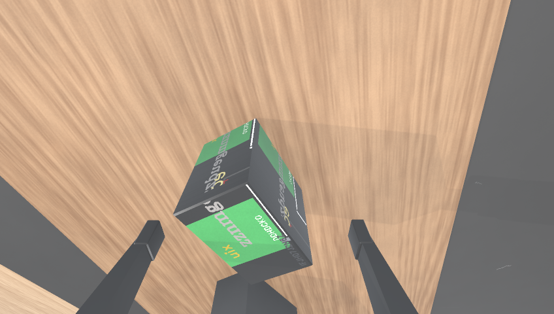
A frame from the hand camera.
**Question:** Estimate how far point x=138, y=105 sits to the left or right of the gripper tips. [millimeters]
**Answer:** 72 mm left

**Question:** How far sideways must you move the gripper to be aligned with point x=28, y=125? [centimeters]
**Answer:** 14.4 cm left

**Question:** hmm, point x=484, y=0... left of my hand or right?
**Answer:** Right

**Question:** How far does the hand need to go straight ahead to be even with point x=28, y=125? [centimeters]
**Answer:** 5.0 cm

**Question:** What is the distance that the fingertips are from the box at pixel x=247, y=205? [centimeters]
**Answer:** 2.9 cm

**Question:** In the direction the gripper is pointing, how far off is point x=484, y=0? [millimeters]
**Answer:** 50 mm

